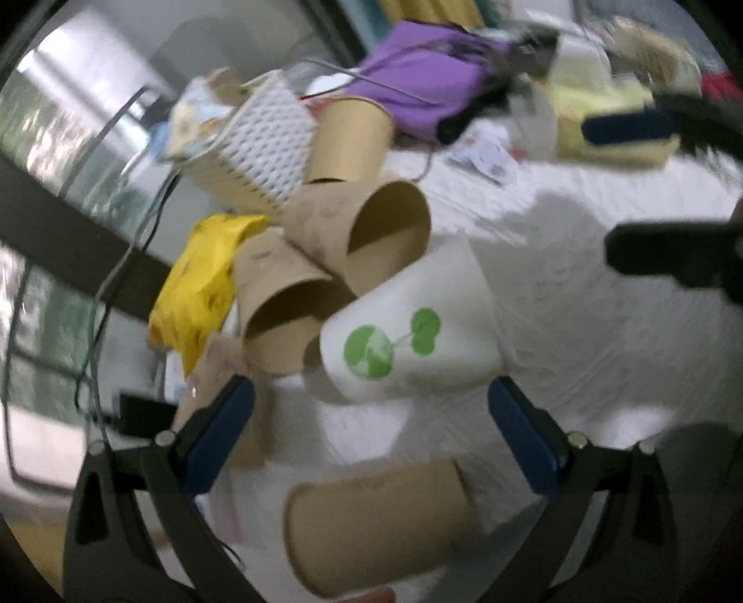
Input: Viewing this photo on a small screen that starts at the top and scrolls down, which of the white cup at (424, 333) or the brown cup at (354, 132) comes into view last?
Output: the white cup
Input: A rope from the camera is just long enough to reach the white cup at (424, 333). Would it reach the brown cup at (354, 132) too?
Output: no
